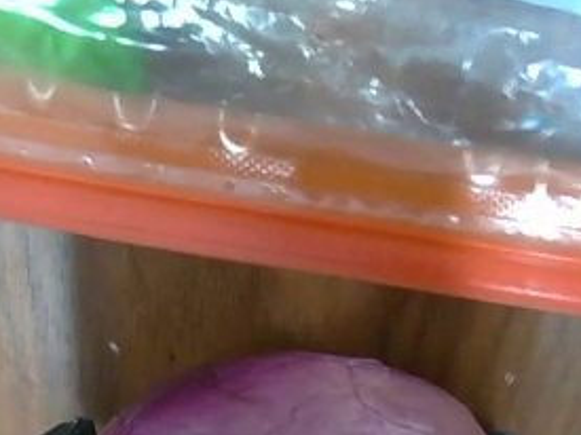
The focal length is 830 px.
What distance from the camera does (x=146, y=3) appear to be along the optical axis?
0.412 feet

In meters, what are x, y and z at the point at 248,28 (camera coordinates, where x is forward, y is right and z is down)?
(0.127, -0.006, -0.028)

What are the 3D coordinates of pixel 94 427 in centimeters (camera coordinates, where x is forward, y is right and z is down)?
(14.2, -3.4, 3.7)

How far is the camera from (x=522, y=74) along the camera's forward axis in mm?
126

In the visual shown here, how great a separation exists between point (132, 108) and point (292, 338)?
0.156ft

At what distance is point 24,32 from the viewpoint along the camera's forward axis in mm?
128

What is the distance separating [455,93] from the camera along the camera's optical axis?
0.419 ft

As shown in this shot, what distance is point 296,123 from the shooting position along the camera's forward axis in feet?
0.429

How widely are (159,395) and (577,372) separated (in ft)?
0.242

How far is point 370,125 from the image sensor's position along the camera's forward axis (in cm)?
13.0

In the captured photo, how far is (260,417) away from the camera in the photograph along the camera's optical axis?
0.110 m

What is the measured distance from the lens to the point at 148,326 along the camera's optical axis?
0.146 m

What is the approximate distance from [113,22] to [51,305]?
5.0 cm

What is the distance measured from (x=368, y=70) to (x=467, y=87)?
0.61 inches

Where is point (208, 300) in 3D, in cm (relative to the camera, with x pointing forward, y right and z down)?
(14.3, -1.4, 1.5)

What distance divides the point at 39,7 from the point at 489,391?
0.098 metres

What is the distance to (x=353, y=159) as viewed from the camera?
0.128 metres
